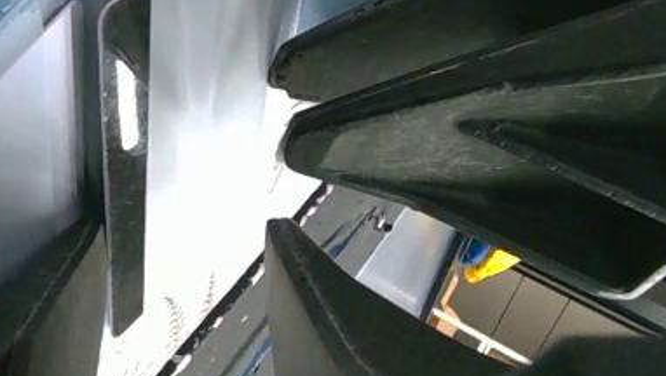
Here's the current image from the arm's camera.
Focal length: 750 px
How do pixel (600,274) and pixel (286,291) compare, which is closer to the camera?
Pixel (286,291) is closer to the camera.

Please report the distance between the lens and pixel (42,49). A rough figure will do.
Pixel (42,49) sits about 10 cm away.

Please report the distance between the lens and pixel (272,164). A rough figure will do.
Its depth is about 23 cm.

